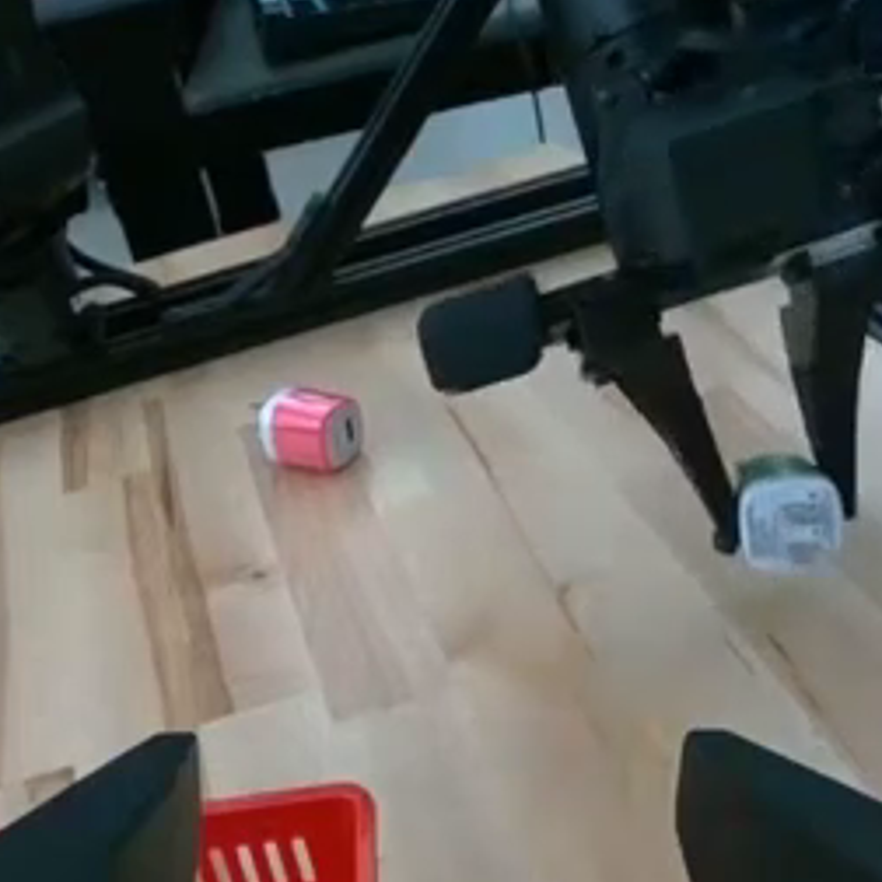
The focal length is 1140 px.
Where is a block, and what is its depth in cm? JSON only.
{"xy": [785, 516], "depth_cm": 33.5}
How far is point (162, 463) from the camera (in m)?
0.523
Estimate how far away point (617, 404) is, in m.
0.481
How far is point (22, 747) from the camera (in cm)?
39.0
